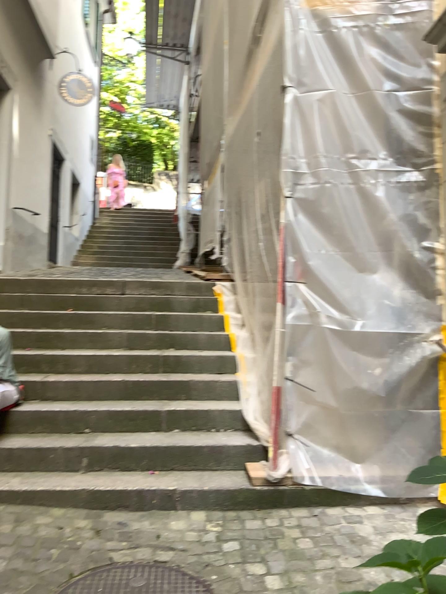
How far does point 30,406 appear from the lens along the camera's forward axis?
3494mm

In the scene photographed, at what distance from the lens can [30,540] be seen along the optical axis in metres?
2.38

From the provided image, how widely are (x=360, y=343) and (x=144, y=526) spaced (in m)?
1.55

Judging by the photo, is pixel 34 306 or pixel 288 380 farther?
pixel 34 306

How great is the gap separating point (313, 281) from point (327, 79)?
4.17 feet

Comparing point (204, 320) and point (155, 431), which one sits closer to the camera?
point (155, 431)

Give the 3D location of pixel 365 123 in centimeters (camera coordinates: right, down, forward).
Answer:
(87, -106, 306)

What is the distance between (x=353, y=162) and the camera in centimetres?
307

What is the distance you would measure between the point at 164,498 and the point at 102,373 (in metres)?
1.41

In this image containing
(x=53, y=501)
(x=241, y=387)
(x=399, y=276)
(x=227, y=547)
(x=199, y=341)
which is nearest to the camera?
(x=227, y=547)

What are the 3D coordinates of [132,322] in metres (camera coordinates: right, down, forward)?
(-0.87, 0.26, 4.71)

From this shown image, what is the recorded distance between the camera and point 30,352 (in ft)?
13.1

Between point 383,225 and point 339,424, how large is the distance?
1.23 metres

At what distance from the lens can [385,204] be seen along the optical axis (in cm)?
301

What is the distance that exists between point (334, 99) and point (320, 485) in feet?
7.65

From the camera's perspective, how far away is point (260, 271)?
3.80 metres

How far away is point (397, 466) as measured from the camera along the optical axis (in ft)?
9.45

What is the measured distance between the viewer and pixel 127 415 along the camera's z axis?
346 centimetres

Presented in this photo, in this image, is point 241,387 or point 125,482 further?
point 241,387

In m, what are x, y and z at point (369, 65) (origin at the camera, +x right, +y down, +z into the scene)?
(0.89, -1.41, 3.05)

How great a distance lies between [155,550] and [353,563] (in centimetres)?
91

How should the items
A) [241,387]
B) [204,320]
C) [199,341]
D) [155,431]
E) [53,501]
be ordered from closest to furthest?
[53,501], [155,431], [241,387], [199,341], [204,320]

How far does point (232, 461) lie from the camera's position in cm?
307
